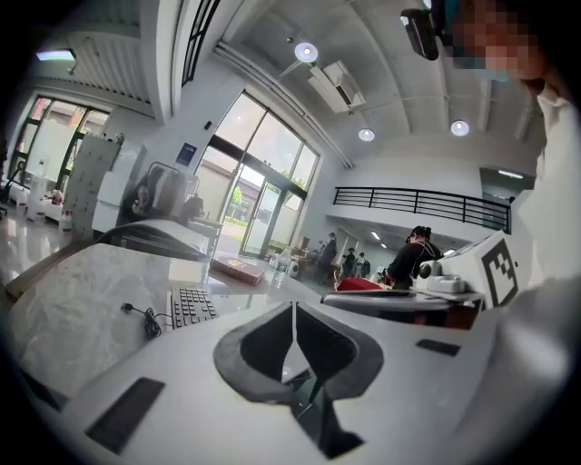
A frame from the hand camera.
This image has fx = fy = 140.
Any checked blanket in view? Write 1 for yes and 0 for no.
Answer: 0
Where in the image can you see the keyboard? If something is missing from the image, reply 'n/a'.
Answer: (190, 305)
